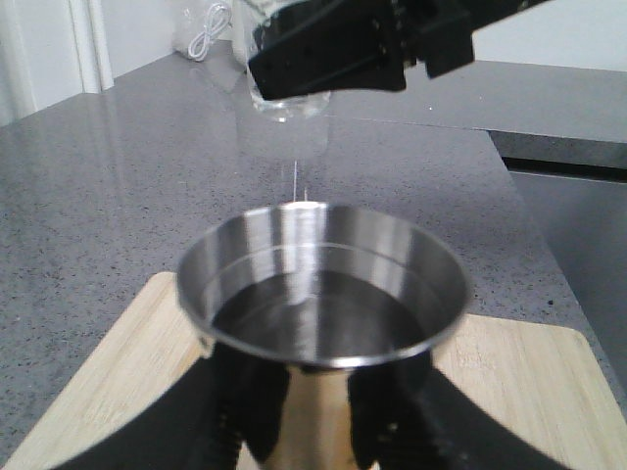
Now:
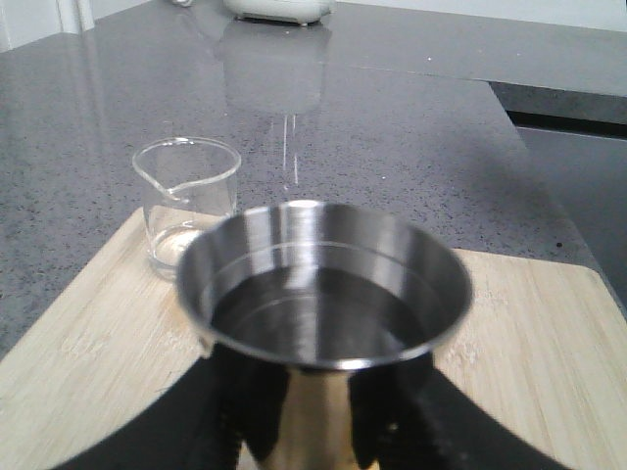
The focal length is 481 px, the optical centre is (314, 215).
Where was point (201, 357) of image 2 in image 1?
on the gripper
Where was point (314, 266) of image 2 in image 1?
moved
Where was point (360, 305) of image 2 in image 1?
moved
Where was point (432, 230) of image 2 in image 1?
hidden
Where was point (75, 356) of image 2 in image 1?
[97, 426]
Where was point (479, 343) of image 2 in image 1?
hidden
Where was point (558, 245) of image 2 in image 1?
[550, 303]
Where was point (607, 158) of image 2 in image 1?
[608, 201]
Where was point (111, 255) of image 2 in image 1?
[128, 323]
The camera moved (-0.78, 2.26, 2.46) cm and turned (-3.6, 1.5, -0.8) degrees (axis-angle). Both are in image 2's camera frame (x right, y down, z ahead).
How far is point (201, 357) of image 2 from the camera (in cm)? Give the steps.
In image 1: it moves with the camera, so can't triangulate
Depth by eye ≈ 9.1 cm
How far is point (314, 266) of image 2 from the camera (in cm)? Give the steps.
In image 1: it moved, so can't triangulate
Depth by eye ≈ 10.2 cm
